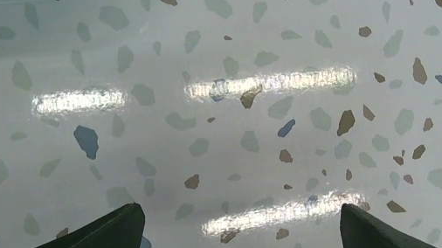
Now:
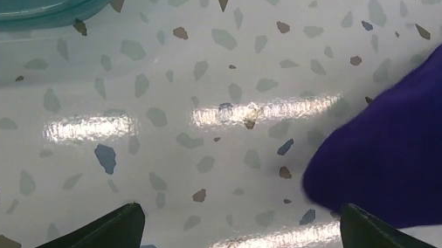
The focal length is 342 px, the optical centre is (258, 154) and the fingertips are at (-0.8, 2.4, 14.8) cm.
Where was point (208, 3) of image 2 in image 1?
out of view
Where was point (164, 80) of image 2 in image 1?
[151, 53]
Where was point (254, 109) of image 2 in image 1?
[252, 86]
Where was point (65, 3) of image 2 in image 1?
out of view
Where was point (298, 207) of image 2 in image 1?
[299, 193]
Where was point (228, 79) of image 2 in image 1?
[223, 51]
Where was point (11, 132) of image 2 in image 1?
out of view
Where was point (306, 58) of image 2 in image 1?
[310, 28]
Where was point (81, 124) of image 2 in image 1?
[57, 103]
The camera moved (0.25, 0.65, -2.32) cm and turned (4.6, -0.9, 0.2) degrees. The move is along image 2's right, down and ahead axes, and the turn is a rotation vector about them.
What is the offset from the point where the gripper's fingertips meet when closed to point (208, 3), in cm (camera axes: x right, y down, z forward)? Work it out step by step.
In image 1: out of view, so can't triangulate
Estimated depth ≈ 25.2 cm
Right of the camera = (x − centre x) × depth ÷ focal length = (208 − 258) × 25.2 ÷ 342 = -3.7 cm
Down from the camera = (y − centre y) × depth ÷ focal length = (3 − 154) × 25.2 ÷ 342 = -11.1 cm
From the fingertips = (right, down, depth) − fingertips = (-3.7, -11.1, 25.2) − (-0.8, 2.4, 14.8) = (-2.9, -13.5, 10.4) cm
Between the fingers? no
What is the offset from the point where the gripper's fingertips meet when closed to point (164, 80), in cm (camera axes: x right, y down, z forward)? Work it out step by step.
In image 1: (151, 53)
Lens distortion: small
Corrected for the turn = (151, 53) rotated by (-4.6, 0.9, -0.2) degrees = (159, 83)
Parallax in x = 159 − 164 = -5 px, too small to triangulate
Estimated depth ≈ 24.5 cm
Right of the camera = (x − centre x) × depth ÷ focal length = (164 − 258) × 24.5 ÷ 342 = -6.7 cm
Down from the camera = (y − centre y) × depth ÷ focal length = (80 − 154) × 24.5 ÷ 342 = -5.3 cm
From the fingertips = (right, down, depth) − fingertips = (-6.7, -5.3, 24.5) − (-0.8, 2.4, 14.8) = (-5.9, -7.7, 9.7) cm
Between the fingers? no
